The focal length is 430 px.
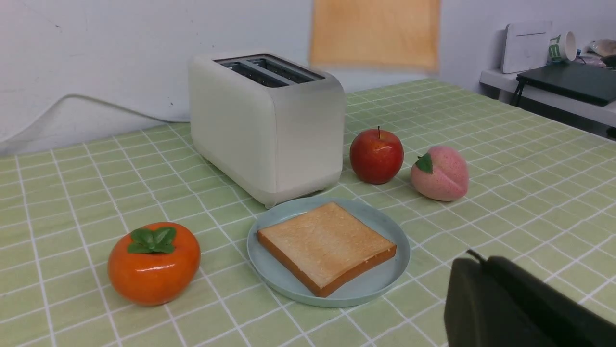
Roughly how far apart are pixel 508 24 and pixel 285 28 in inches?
31.66

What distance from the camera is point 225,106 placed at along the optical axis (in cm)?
55.5

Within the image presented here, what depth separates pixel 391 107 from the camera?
3.200 feet

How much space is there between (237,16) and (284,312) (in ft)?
1.923

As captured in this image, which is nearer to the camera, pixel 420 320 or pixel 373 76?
pixel 420 320

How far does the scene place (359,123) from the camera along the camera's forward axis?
0.880m

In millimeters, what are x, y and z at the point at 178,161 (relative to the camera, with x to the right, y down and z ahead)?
(-208, -28, 687)

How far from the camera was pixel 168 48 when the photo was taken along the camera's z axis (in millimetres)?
760

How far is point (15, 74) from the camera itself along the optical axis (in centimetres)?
64.9

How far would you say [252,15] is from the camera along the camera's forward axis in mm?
822

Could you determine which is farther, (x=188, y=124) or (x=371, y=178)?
(x=188, y=124)

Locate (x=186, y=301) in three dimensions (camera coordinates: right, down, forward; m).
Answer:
(-0.121, 0.120, 0.427)

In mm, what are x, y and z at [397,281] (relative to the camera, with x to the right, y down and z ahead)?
(95, 111, 471)

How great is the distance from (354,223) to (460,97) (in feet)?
2.211

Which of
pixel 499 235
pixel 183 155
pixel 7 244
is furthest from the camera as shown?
pixel 183 155

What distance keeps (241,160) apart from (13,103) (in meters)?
0.387

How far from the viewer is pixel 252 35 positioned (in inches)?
33.05

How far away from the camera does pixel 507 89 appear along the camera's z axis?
1.299 m

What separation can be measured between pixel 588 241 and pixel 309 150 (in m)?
0.374

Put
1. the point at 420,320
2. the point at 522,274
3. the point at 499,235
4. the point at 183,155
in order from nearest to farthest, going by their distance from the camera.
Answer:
the point at 522,274, the point at 420,320, the point at 499,235, the point at 183,155

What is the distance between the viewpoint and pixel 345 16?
0.410 meters

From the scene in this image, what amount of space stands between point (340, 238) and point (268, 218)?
0.094m
